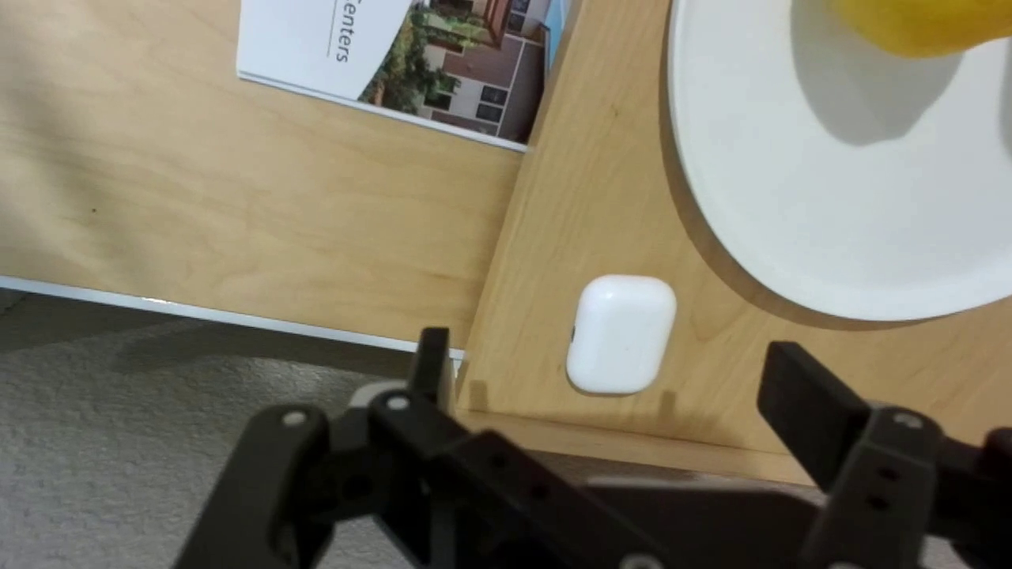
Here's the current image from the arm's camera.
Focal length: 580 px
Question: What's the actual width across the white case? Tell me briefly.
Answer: About 1.7 inches, judging by the image.

